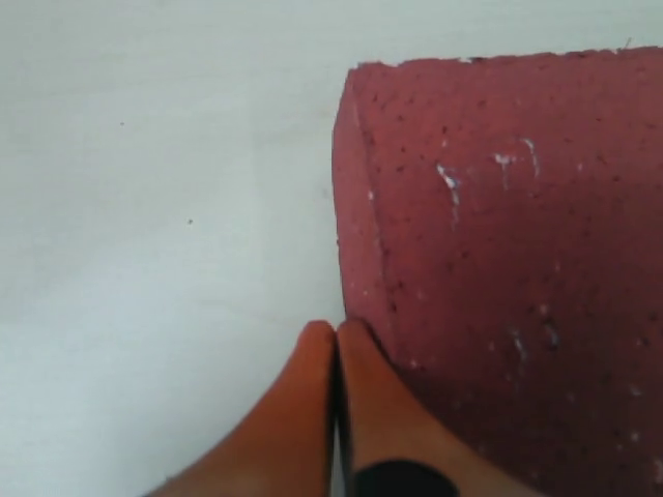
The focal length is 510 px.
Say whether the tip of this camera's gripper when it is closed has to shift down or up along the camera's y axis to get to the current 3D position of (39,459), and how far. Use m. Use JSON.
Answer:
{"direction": "down", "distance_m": 0.030}

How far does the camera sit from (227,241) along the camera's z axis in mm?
153

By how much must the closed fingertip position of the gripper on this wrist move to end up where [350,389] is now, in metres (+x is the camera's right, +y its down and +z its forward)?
(0.002, -0.004, -0.034)

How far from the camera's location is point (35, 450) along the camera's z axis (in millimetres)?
136

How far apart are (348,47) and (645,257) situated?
11.1 centimetres

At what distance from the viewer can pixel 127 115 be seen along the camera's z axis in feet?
0.52

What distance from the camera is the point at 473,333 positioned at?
0.10 meters

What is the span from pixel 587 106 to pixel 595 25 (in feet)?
0.30

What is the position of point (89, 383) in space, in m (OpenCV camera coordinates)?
(-0.066, 0.043, 0.141)

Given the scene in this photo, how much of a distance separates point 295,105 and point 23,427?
0.394 ft

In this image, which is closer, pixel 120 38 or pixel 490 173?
pixel 490 173

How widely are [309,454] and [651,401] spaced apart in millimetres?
72

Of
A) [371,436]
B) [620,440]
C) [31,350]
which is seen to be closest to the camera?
[371,436]

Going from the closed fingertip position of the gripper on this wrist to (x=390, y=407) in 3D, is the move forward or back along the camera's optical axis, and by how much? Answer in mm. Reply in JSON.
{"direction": "back", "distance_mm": 40}

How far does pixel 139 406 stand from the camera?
5.56 inches

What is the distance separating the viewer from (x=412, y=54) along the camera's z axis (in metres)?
0.17

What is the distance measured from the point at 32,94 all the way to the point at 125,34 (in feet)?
0.11

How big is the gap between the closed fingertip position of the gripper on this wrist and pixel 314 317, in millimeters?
32

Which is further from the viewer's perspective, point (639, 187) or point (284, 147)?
point (284, 147)

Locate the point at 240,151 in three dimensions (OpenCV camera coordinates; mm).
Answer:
(-28, -23, 160)

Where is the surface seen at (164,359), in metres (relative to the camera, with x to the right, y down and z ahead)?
(-0.047, 0.038, 0.144)

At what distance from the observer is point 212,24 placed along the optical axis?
17.0 centimetres

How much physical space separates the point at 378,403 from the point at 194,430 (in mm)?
81

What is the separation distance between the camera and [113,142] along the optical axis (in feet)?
0.52

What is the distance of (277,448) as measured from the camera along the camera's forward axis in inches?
2.69

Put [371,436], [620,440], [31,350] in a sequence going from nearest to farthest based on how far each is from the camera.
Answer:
1. [371,436]
2. [620,440]
3. [31,350]

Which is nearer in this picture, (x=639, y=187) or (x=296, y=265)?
(x=639, y=187)
